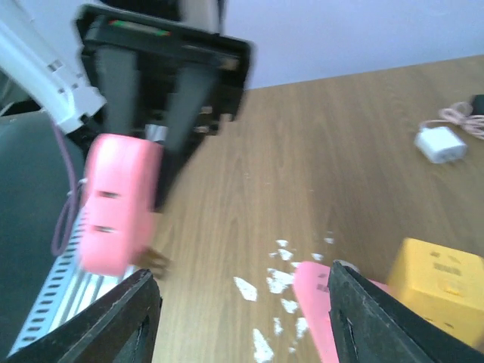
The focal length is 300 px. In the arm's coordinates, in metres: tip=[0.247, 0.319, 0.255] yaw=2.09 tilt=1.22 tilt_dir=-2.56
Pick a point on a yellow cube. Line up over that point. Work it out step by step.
Yellow cube: pixel (439, 283)
Spot straight below the gripper: below the image
Offset right in the image: about 0.123 m
Offset up in the image: about 0.053 m
Image right, in the arm's axes = (cos(yaw), sin(yaw)) = (cos(2.09), sin(2.09)) = (-0.496, 0.868)
Image up, in the arm's axes = (-sin(yaw), cos(yaw)) = (-0.868, -0.496)
Move = offset right * image right + offset up * image up = 0.123 * (-0.496, 0.868) + 0.053 * (-0.868, -0.496) = (-0.107, 0.080) m
Target = tip + move = (0.247, 0.319) + (-0.107, 0.080) = (0.140, 0.399) m
Length of the move = sqrt((-0.107)^2 + 0.080^2) = 0.134 m
Lined up to begin with (within 0.02 m)? 0.134 >= 0.02, so no
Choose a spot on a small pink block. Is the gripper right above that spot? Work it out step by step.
Small pink block: pixel (318, 302)
Spot straight below the gripper: below the image
Offset right in the image: about 0.035 m
Offset up in the image: about 0.064 m
Image right, in the arm's axes = (cos(yaw), sin(yaw)) = (cos(2.09), sin(2.09)) = (-0.496, 0.868)
Image up, in the arm's axes = (-sin(yaw), cos(yaw)) = (-0.868, -0.496)
Move = offset right * image right + offset up * image up = 0.035 * (-0.496, 0.868) + 0.064 * (-0.868, -0.496) = (-0.073, -0.001) m
Target = tip + move = (0.247, 0.319) + (-0.073, -0.001) = (0.174, 0.318) m
Length of the move = sqrt((-0.073)^2 + (-0.001)^2) = 0.073 m
Lined up (within 0.02 m)? 0.073 >= 0.02, so no
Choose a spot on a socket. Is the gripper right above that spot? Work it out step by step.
Socket: pixel (116, 203)
Spot straight below the gripper: below the image
Offset right in the image: about -0.045 m
Offset up in the image: about 0.027 m
Image right, in the arm's axes = (cos(yaw), sin(yaw)) = (cos(2.09), sin(2.09)) = (-0.496, 0.868)
Image up, in the arm's axes = (-sin(yaw), cos(yaw)) = (-0.868, -0.496)
Move = offset right * image right + offset up * image up = -0.045 * (-0.496, 0.868) + 0.027 * (-0.868, -0.496) = (-0.001, -0.052) m
Target = tip + move = (0.247, 0.319) + (-0.001, -0.052) = (0.246, 0.267) m
Length of the move = sqrt((-0.001)^2 + (-0.052)^2) = 0.052 m
Lined up (within 0.02 m)? 0.052 >= 0.02, so no
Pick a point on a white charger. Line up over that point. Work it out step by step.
White charger: pixel (442, 144)
Spot straight below the gripper: below the image
Offset right in the image: about 0.238 m
Offset up in the image: about 0.268 m
Image right, in the arm's axes = (cos(yaw), sin(yaw)) = (cos(2.09), sin(2.09)) = (-0.496, 0.868)
Image up, in the arm's axes = (-sin(yaw), cos(yaw)) = (-0.868, -0.496)
Move = offset right * image right + offset up * image up = 0.238 * (-0.496, 0.868) + 0.268 * (-0.868, -0.496) = (-0.351, 0.074) m
Target = tip + move = (0.247, 0.319) + (-0.351, 0.074) = (-0.104, 0.393) m
Length of the move = sqrt((-0.351)^2 + 0.074^2) = 0.359 m
Lined up to begin with (within 0.02 m)? 0.359 >= 0.02, so no
